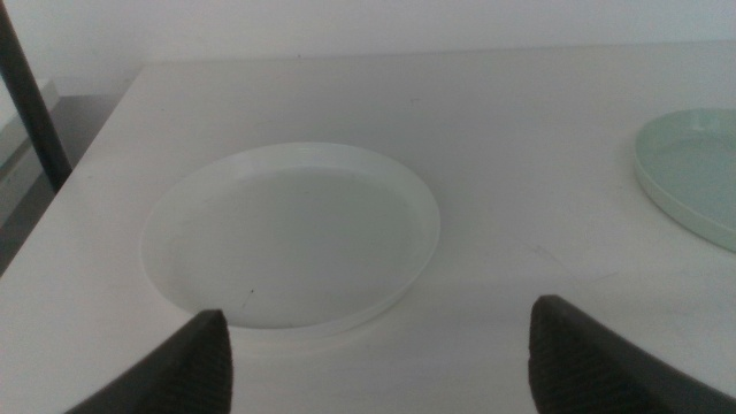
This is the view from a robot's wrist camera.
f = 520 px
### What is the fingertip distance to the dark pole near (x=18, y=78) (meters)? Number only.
0.366

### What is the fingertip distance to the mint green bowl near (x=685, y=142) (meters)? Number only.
0.420

